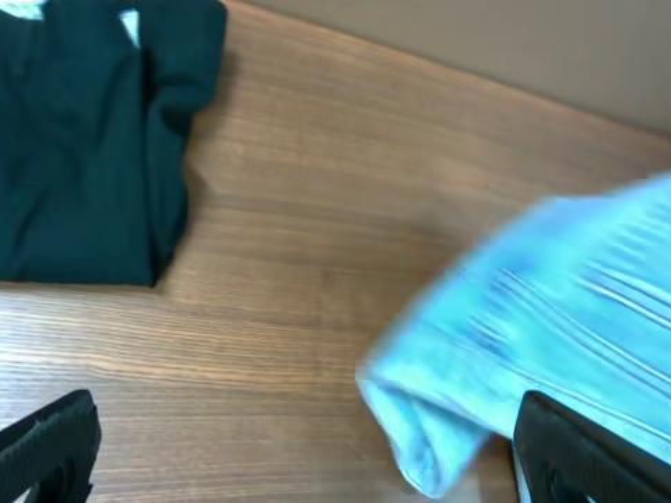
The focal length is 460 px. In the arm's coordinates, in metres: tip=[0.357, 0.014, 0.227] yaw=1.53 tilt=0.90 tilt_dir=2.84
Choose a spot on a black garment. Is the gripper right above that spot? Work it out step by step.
Black garment: pixel (28, 113)
Where the gripper would land: (196, 434)
Error right in the image ≈ -0.142 m
Error up in the image ≈ 0.209 m
Image right, in the arm's axes = (cos(yaw), sin(yaw)) = (cos(1.53), sin(1.53)) = (0.041, 0.999)
Image up, in the arm's axes = (-sin(yaw), cos(yaw)) = (-0.999, 0.041)
Move = error right × image right + error up × image up = -0.142 × (0.041, 0.999) + 0.209 × (-0.999, 0.041) = (-0.215, -0.133) m
Target = tip + move = (0.357, 0.014) + (-0.215, -0.133) = (0.142, -0.119) m
Length of the move = √((-0.215)² + (-0.133)²) = 0.253 m
Lined up (within 0.02 m)? 0.253 ≥ 0.02, so no
